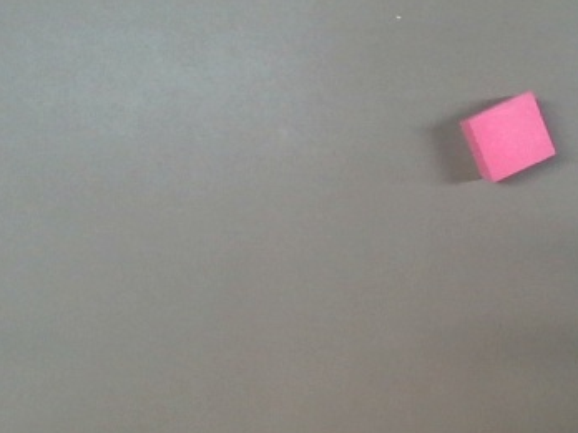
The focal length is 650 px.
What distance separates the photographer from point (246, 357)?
676 millimetres

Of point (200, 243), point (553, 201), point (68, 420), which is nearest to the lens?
point (553, 201)

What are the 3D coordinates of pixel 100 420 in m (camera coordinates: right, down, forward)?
(-0.205, 0.224, 0.709)

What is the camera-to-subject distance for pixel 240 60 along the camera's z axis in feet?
2.108

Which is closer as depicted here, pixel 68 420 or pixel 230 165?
pixel 230 165

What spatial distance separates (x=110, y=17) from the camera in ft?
2.153

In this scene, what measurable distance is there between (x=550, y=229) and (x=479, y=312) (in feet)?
0.358

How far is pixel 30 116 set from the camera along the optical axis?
0.679 m

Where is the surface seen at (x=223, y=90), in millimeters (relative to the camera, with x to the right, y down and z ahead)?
(-61, -119, 648)

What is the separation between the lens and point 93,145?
673 millimetres

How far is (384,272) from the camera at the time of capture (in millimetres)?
645

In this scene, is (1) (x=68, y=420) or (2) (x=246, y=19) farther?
(1) (x=68, y=420)

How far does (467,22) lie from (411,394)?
37.2 cm

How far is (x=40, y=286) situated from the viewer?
0.700m

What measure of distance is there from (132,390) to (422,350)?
12.40 inches

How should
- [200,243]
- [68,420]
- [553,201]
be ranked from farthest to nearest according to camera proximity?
[68,420] → [200,243] → [553,201]

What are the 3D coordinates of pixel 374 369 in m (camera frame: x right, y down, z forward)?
(0.089, 0.160, 0.657)

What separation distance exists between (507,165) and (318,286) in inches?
8.77

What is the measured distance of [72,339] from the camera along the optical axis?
2.303 feet

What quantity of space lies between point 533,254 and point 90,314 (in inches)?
18.19

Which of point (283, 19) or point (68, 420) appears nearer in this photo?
point (283, 19)

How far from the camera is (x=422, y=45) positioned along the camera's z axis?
0.615 meters

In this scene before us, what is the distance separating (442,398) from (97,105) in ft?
1.497
